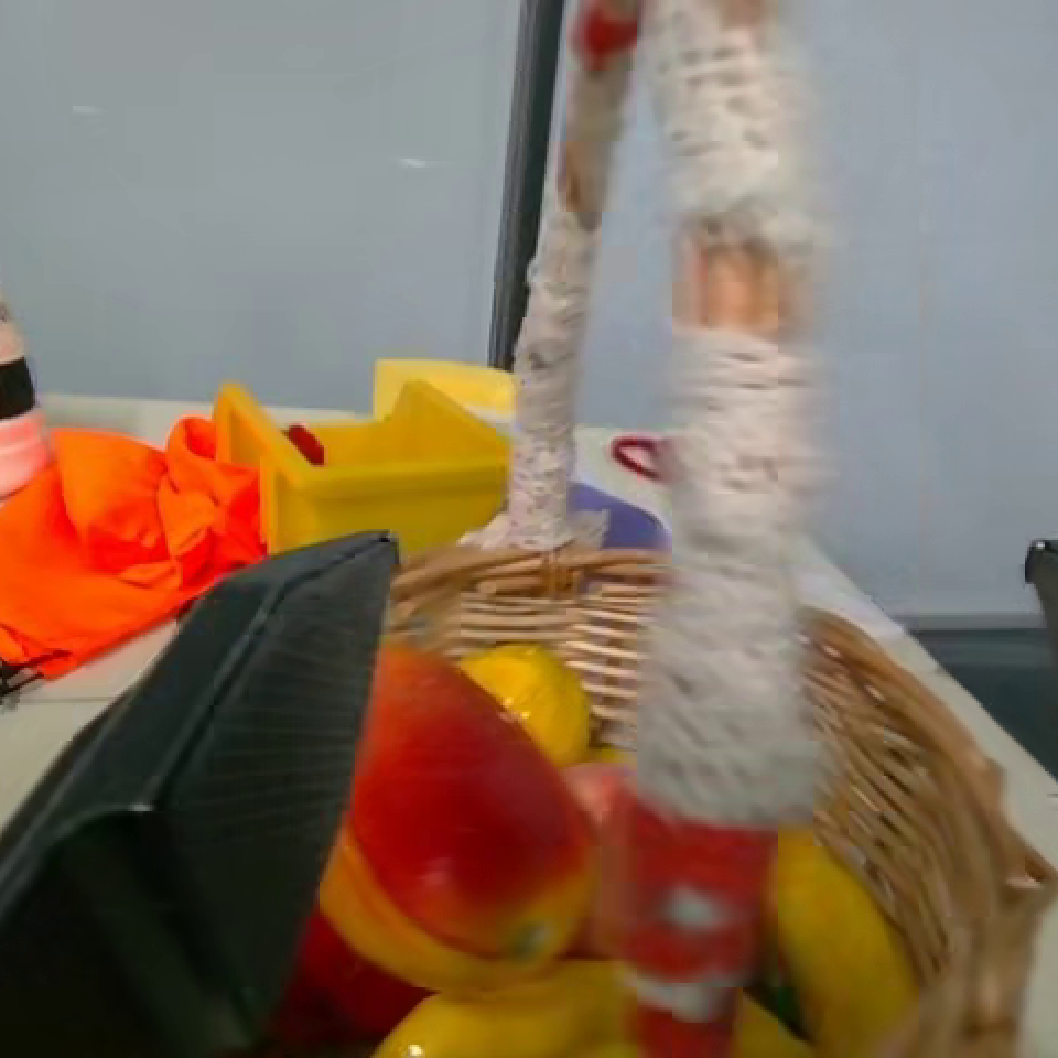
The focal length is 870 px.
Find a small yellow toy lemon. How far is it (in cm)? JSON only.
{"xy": [541, 693], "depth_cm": 26.0}
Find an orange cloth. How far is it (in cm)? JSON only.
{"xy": [124, 530], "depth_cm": 41.6}
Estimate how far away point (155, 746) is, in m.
0.06
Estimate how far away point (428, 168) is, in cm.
83.9
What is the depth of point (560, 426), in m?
0.27
